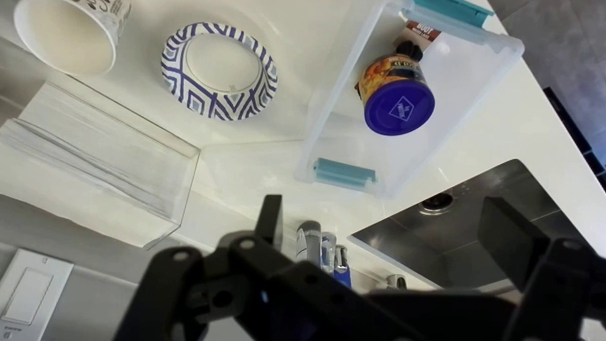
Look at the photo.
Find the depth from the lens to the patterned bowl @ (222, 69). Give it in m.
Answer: 0.515m.
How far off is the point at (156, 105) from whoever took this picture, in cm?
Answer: 57.3cm.
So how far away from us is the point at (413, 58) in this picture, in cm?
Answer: 46.3cm.
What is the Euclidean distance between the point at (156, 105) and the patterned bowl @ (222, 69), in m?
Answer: 0.135m.
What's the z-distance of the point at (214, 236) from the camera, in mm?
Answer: 799mm.
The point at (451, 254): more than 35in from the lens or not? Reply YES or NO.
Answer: YES.
